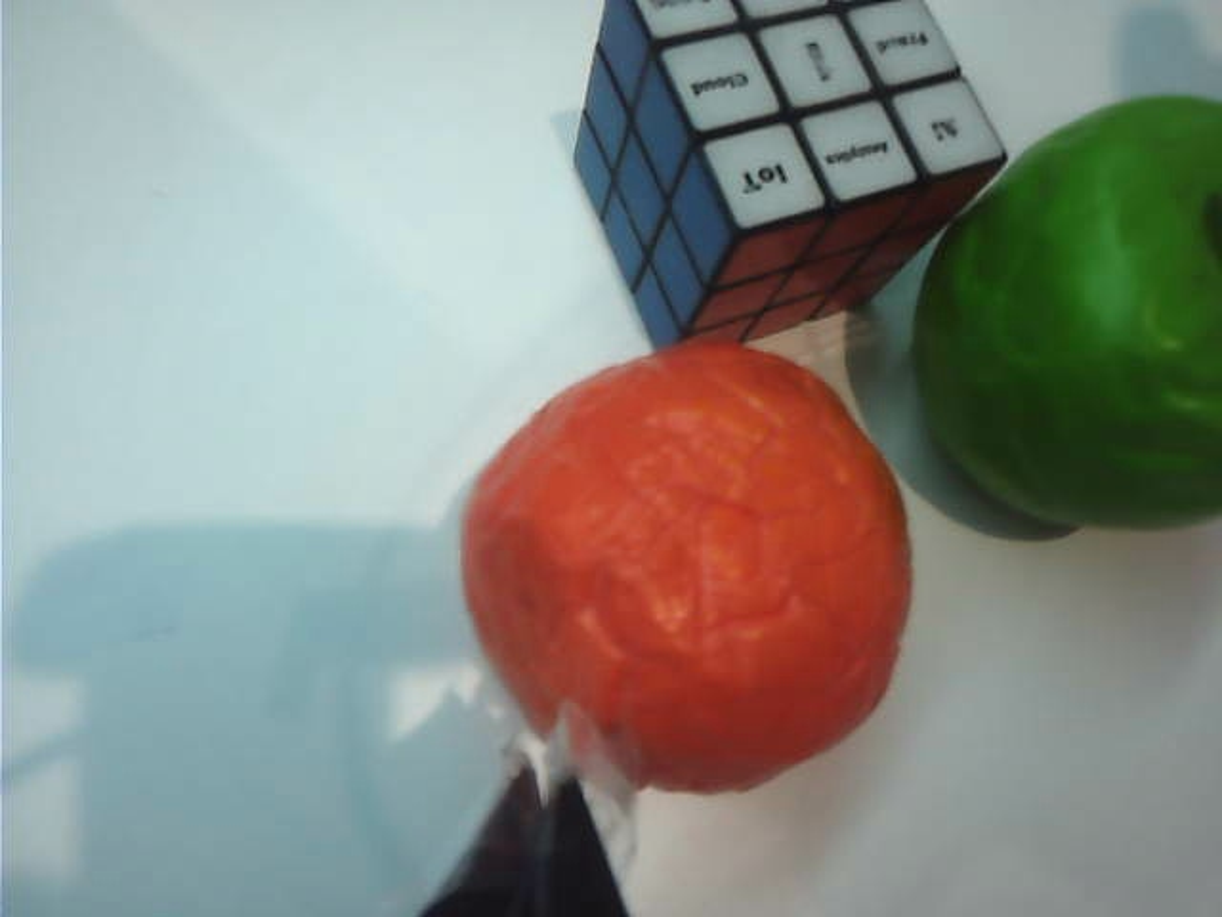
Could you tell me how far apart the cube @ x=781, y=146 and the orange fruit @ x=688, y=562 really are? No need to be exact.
8 centimeters.
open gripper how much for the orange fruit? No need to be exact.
7 centimeters.
